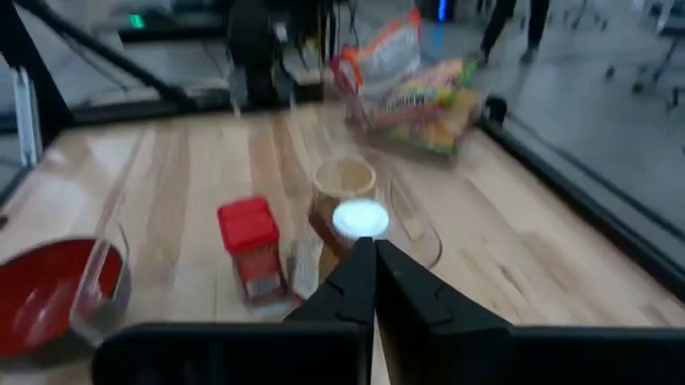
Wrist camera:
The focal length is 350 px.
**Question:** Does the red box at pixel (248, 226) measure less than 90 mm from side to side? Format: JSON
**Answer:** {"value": true}

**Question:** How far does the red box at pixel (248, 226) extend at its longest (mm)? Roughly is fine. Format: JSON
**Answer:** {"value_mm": 98}

